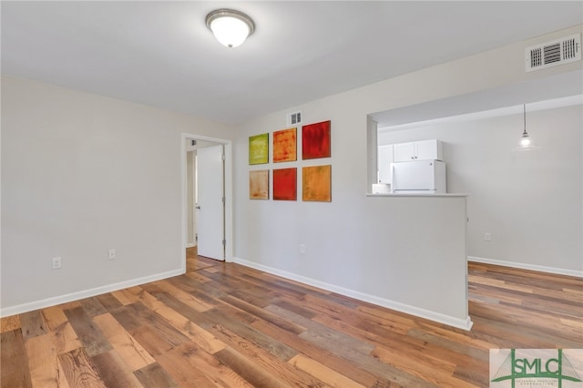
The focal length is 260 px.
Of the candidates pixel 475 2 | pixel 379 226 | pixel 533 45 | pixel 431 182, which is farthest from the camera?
pixel 431 182

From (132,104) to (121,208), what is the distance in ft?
4.39

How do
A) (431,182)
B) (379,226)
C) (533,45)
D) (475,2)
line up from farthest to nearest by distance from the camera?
1. (431,182)
2. (379,226)
3. (533,45)
4. (475,2)

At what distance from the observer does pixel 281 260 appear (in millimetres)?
3809

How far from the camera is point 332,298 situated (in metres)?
3.01

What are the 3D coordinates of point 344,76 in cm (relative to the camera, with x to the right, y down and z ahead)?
(54, -118, 268)

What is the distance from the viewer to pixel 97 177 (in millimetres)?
3137

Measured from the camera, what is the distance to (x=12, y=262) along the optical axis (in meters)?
2.61

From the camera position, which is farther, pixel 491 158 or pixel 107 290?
pixel 491 158

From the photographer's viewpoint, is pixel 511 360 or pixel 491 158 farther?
pixel 491 158

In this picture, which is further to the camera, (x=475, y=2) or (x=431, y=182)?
(x=431, y=182)

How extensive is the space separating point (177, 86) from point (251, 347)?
2.68m

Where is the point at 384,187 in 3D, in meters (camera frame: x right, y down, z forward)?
(1.84, -0.13, 5.23)

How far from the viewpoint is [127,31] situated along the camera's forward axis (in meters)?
1.89

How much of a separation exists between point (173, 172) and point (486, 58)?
378 cm

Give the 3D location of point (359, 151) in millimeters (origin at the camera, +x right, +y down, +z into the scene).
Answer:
(768, -479, 2996)

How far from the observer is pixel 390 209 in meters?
2.80

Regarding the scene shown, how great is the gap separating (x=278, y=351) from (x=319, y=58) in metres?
2.40

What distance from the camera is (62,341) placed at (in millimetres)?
2129

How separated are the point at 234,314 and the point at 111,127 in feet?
8.77

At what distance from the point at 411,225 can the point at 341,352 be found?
1387mm

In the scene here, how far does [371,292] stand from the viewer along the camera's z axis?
291 centimetres

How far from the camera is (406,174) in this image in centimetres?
458
